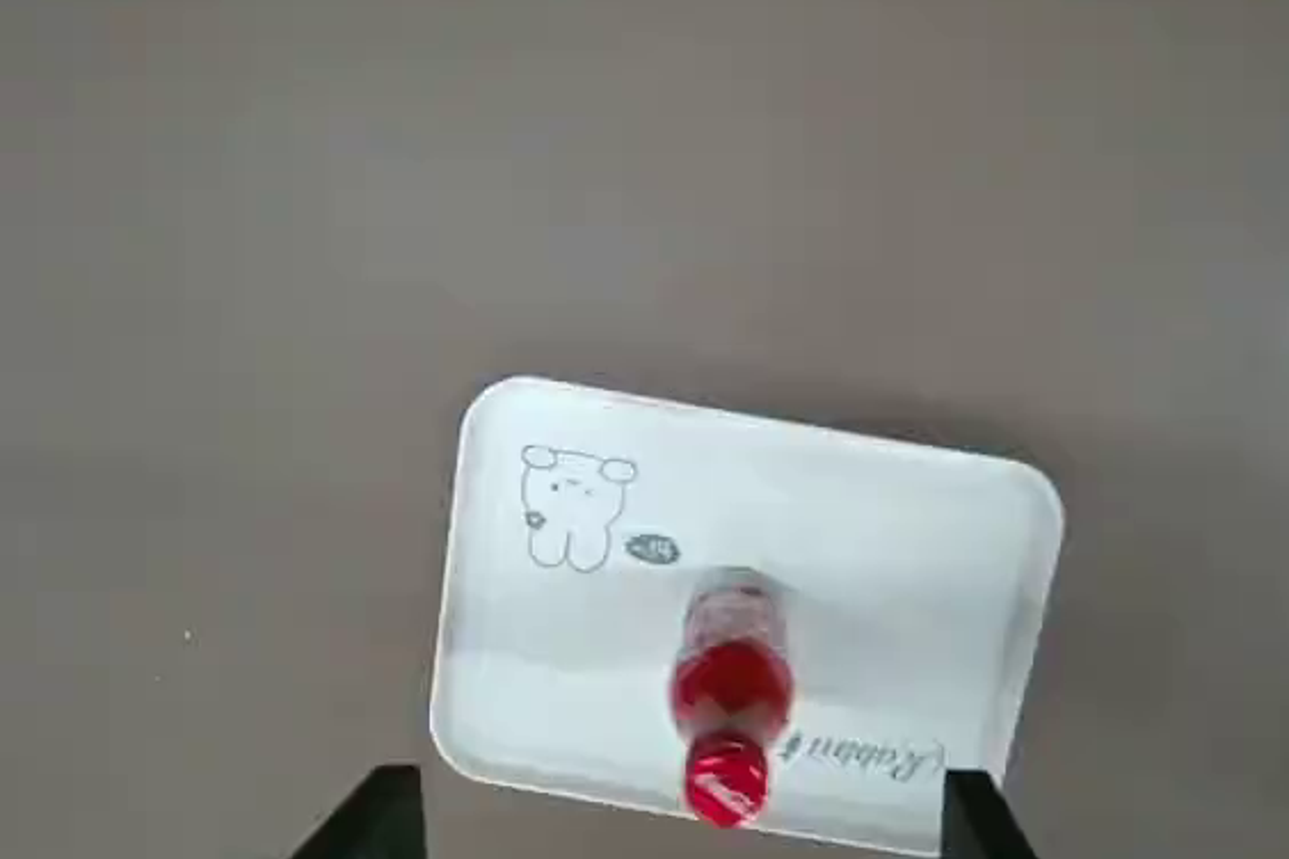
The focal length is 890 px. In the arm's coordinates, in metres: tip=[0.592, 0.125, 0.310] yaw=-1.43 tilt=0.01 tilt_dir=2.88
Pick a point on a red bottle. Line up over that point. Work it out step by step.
Red bottle: at (734, 677)
Where the gripper would land: (732, 509)
Offset right in the picture ≈ 0.004 m
Offset up in the picture ≈ -0.044 m
Picture right, in the arm's axes = (cos(yaw), sin(yaw)) = (cos(-1.43), sin(-1.43)) = (0.140, -0.990)
Picture up, in the arm's axes = (-sin(yaw), cos(yaw)) = (0.990, 0.140)
Move = offset right * picture right + offset up * picture up = 0.004 * (0.140, -0.990) + (-0.044) * (0.990, 0.140) = (-0.043, -0.010) m
Goal = tip + move = (0.592, 0.125) + (-0.043, -0.010) = (0.549, 0.115) m
Length of the move = sqrt((-0.043)^2 + (-0.010)^2) = 0.044 m
Lined up already (within 0.02 m)? 0.044 >= 0.02, so no
